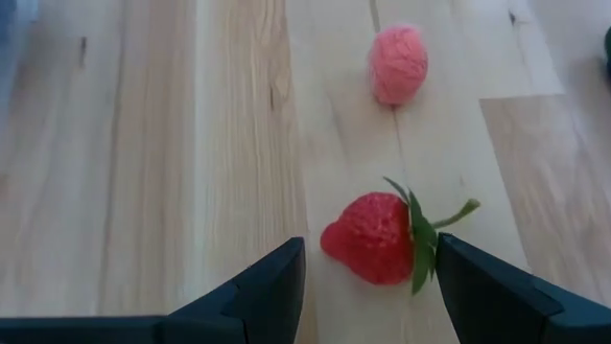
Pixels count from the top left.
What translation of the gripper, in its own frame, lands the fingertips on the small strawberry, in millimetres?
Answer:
Travel 3 mm to the right, 5 mm up and 1 mm back.
